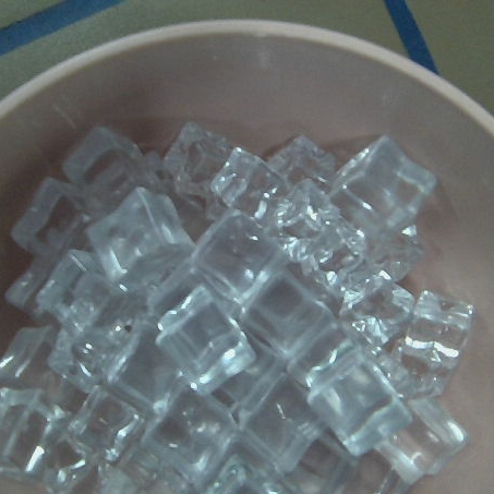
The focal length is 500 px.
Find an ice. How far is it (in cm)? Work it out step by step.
Pixel: (208, 346)
Edges: (176, 309), (230, 375)
Span in pixels = √((230 - 176)² + (375 - 309)²) = 85 px
Real span ≈ 2.7 cm
Distance from the camera = focal length × real span / span in pixels = 500 × 2.7 / 85 = 15.9 cm
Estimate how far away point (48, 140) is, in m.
0.146
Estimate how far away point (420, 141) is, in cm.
15.3
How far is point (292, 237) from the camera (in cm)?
17.0
